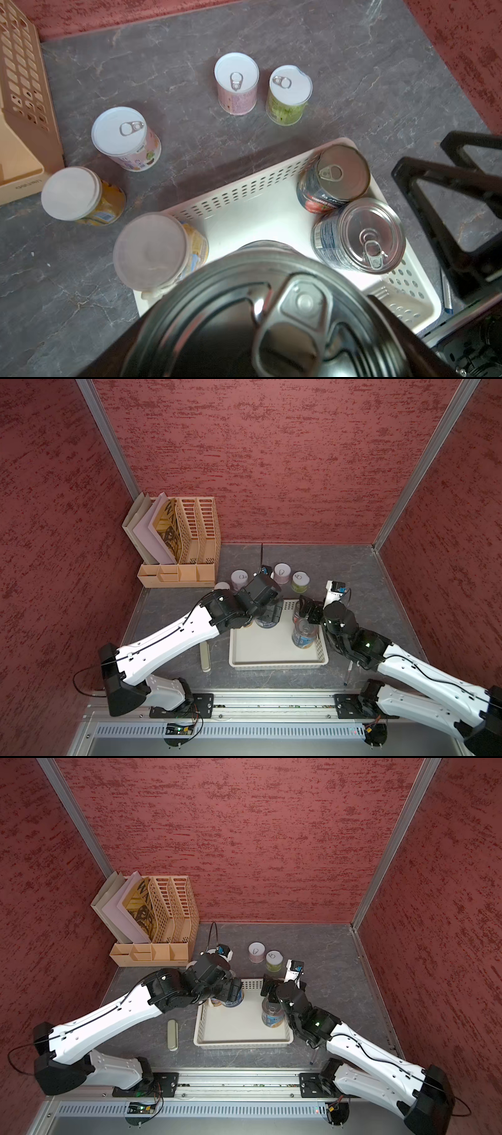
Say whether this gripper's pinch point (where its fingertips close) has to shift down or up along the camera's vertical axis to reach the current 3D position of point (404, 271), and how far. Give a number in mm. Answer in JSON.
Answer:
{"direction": "down", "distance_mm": 61}

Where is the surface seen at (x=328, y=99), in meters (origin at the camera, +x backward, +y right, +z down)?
(-0.427, 0.161, -0.172)

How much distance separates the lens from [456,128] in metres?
0.42

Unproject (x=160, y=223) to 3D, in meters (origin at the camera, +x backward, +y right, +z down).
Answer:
(-0.210, -0.086, 0.031)

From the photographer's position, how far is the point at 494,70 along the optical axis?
0.44 meters

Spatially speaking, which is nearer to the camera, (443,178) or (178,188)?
(443,178)

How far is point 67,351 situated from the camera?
0.30 m

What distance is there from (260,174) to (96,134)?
24.4 cm

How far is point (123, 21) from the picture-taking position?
473 millimetres

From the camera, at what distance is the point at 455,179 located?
0.11m

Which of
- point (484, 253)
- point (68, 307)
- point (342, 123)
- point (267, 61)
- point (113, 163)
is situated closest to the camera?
point (484, 253)

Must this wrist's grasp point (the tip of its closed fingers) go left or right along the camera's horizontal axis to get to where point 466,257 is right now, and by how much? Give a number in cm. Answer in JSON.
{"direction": "right", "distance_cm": 11.3}

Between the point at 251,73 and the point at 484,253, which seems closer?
the point at 484,253

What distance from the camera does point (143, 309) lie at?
9.73 inches

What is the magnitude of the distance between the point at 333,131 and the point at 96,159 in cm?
42.9

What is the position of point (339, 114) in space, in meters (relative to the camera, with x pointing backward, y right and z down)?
(-0.420, 0.181, -0.142)

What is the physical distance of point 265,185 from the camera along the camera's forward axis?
1.130ft

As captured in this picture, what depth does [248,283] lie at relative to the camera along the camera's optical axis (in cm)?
6.6

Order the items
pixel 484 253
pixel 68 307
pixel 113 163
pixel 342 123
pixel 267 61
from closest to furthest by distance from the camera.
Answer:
pixel 484 253, pixel 68 307, pixel 113 163, pixel 342 123, pixel 267 61

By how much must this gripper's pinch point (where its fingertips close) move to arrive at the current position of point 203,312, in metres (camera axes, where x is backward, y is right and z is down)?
(0.029, -0.021, -0.014)

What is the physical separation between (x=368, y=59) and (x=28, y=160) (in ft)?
2.18

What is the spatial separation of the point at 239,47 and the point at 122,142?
302 millimetres

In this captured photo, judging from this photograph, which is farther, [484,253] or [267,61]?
[267,61]

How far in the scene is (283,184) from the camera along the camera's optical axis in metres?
0.37

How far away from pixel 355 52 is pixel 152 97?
445mm

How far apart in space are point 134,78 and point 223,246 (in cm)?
34.4

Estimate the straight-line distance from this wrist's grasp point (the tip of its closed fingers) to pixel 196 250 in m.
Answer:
0.18
